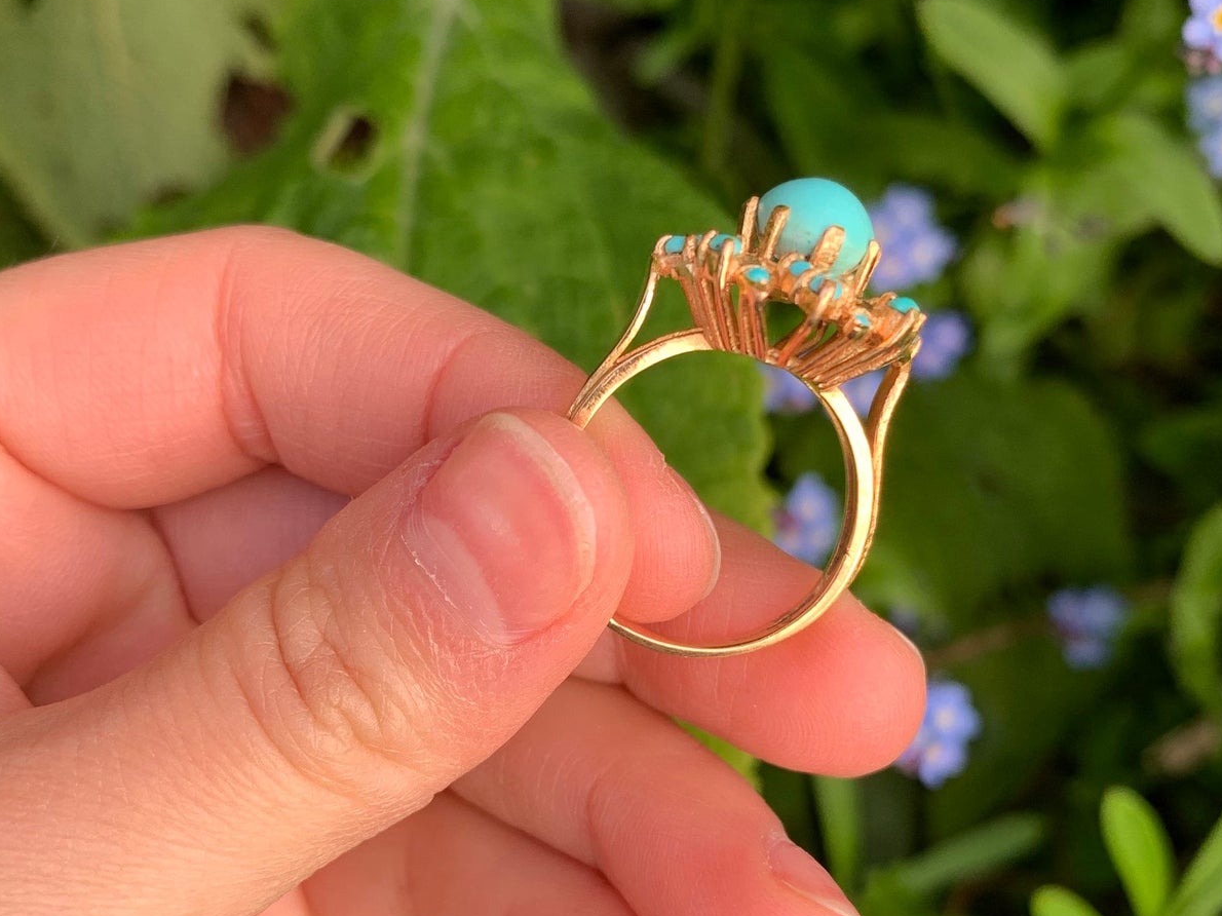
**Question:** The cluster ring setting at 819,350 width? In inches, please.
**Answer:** 0.7 inches

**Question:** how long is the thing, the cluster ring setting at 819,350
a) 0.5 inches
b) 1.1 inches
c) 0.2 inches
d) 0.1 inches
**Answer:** b

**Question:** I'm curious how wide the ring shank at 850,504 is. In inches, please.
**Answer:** 0.8 inches

